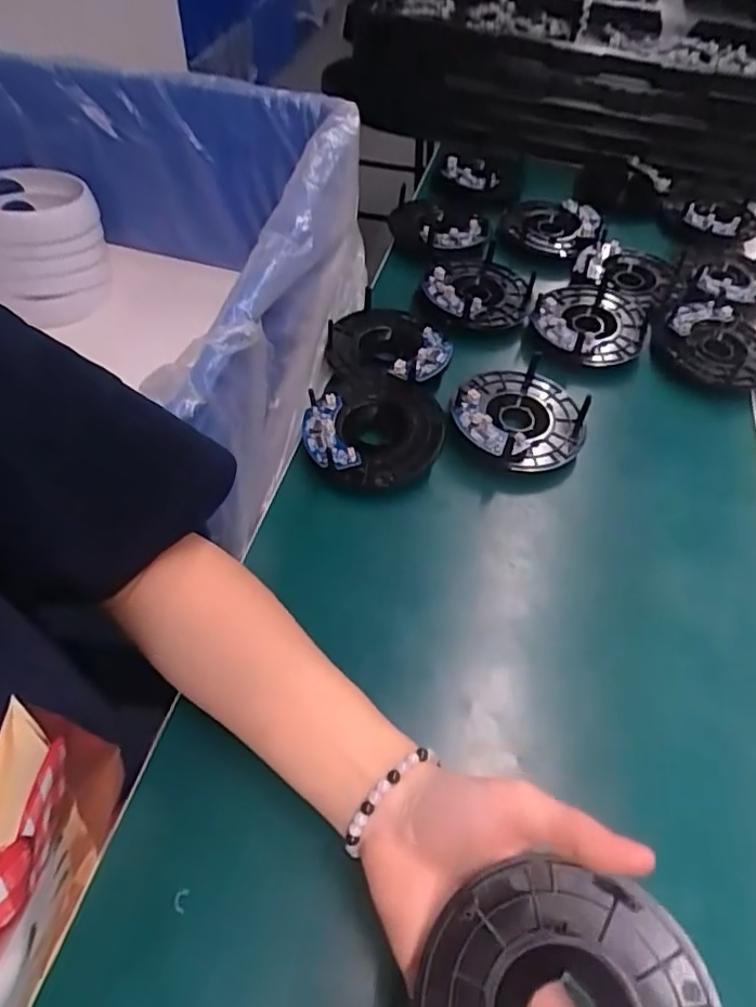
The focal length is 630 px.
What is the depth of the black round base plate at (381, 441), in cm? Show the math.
Endpoints: (317, 406), (440, 406)
True size ≈ 9.3 cm
Apparent size = 440 - 317 = 123 px
Depth = focal length · true size / apparent size = 630 · 9.3 / 123 = 47.6 cm
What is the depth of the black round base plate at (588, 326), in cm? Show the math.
Endpoints: (529, 325), (648, 325)
True size ≈ 10.7 cm
Apparent size = 648 - 529 = 119 px
Depth = focal length · true size / apparent size = 630 · 10.7 / 119 = 56.6 cm
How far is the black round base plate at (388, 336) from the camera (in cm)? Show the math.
Endpoints: (325, 348), (452, 348)
True size ≈ 10.6 cm
Apparent size = 452 - 325 = 127 px
Depth = focal length · true size / apparent size = 630 · 10.6 / 127 = 52.6 cm
